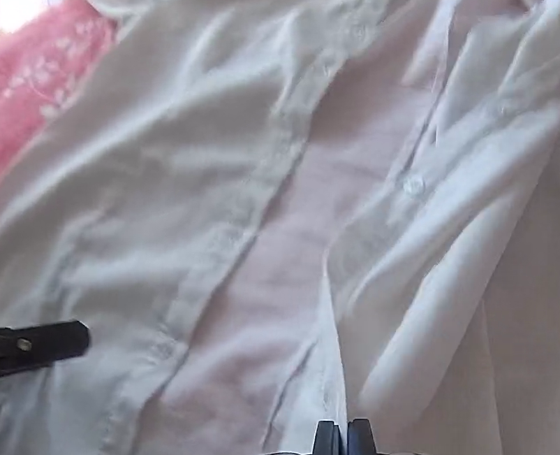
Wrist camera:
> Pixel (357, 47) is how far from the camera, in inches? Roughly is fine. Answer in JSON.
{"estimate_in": 14}
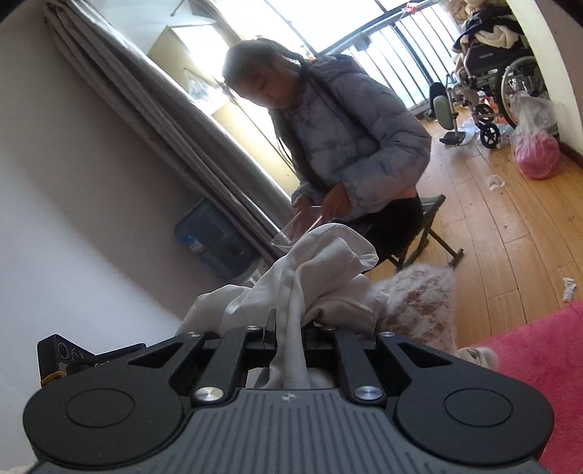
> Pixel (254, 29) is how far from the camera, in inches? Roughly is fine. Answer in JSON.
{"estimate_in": 63}
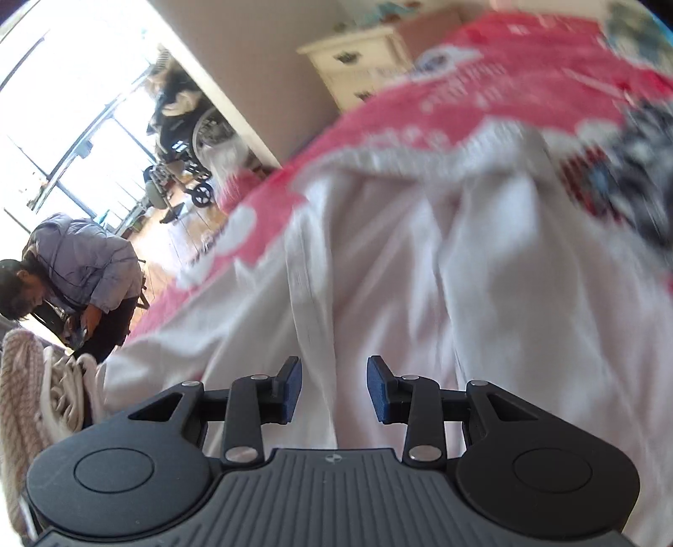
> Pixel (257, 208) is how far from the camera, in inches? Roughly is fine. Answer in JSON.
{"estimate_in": 20}
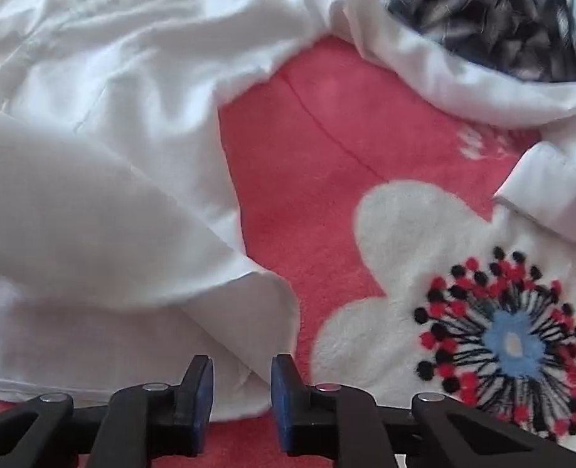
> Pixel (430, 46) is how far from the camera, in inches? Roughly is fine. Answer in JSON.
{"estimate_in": 13}
